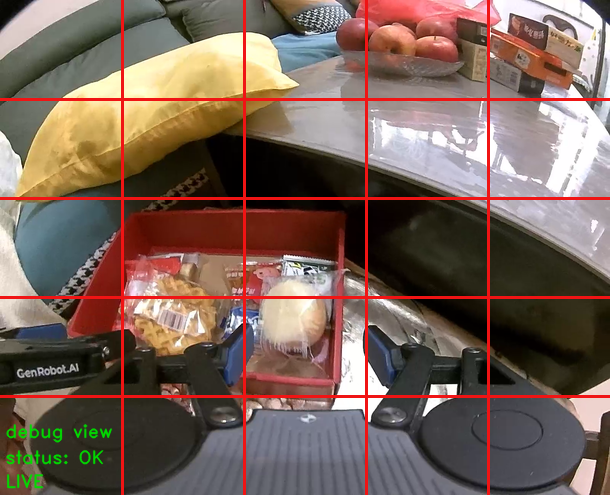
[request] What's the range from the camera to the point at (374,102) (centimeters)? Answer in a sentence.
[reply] From where the picture was taken, the point at (374,102) is about 30.1 centimeters away.
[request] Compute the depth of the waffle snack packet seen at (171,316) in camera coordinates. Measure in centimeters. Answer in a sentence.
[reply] The camera's distance to the waffle snack packet seen at (171,316) comes out to 25.0 centimeters.
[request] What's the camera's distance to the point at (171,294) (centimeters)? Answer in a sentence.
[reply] Along the camera's viewing axis, the point at (171,294) is 26.1 centimeters out.
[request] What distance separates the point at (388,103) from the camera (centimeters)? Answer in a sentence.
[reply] Seen from the camera, the point at (388,103) lies at a depth of 29.6 centimeters.
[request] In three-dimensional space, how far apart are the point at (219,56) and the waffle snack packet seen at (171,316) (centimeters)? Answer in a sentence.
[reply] The waffle snack packet seen at (171,316) lies at a distance from the point at (219,56) of about 27.1 centimeters.
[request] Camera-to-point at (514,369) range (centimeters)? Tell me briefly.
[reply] The point at (514,369) is at a depth of 24.3 centimeters.
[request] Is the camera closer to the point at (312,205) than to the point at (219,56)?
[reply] nope
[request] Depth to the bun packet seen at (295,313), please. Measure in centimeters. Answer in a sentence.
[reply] Along the camera's viewing axis, the bun packet seen at (295,313) is 22.6 centimeters out.
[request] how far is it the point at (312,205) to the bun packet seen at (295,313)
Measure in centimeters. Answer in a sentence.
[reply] Taking depth into account, the point at (312,205) and the bun packet seen at (295,313) are 15.1 centimeters apart.
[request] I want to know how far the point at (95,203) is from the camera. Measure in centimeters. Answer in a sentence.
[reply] Judging by eye, the point at (95,203) is 29.0 centimeters from the camera.
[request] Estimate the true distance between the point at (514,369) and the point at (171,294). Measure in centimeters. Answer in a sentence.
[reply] The actual distance between the point at (514,369) and the point at (171,294) is close to 38.3 centimeters.
